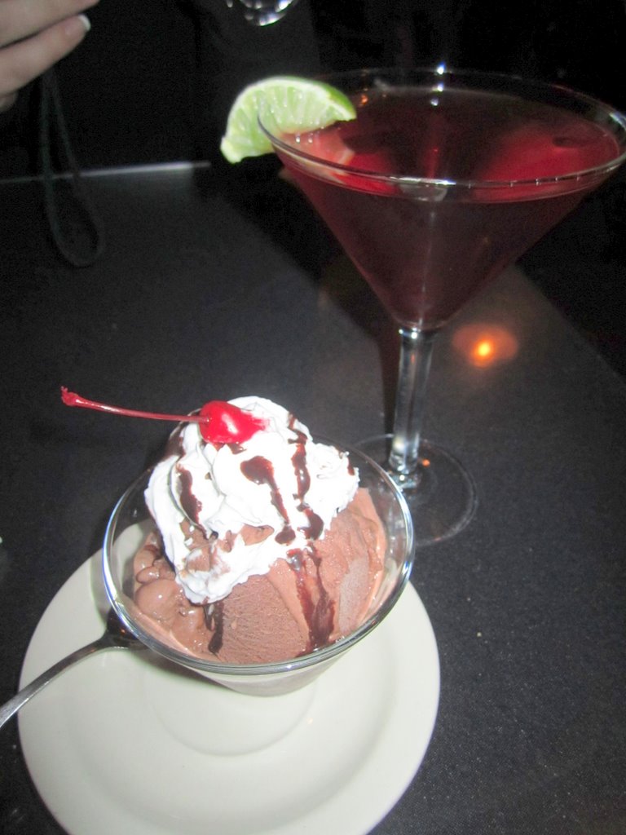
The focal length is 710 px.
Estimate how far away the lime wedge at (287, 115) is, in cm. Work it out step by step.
Endpoints: (220, 152), (348, 98)
True size: about 5.3 cm
Size in pixels = sqrt((348 - 220)^2 + (152 - 98)^2) = 139 px
Depth = focal length * true size / size in pixels = 710 * 5.3 / 139 = 27.1 cm
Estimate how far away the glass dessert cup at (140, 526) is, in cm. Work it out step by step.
Endpoints: (102, 571), (411, 571)
True size: about 9.6 cm
Size in pixels = 411 - 102 = 309 px
Depth = focal length * true size / size in pixels = 710 * 9.6 / 309 = 22.1 cm
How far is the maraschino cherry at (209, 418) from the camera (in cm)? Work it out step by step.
Endpoints: (63, 404), (264, 420)
True size: about 5.9 cm
Size in pixels = sqrt((264 - 63)^2 + (420 - 404)^2) = 202 px
Depth = focal length * true size / size in pixels = 710 * 5.9 / 202 = 20.7 cm
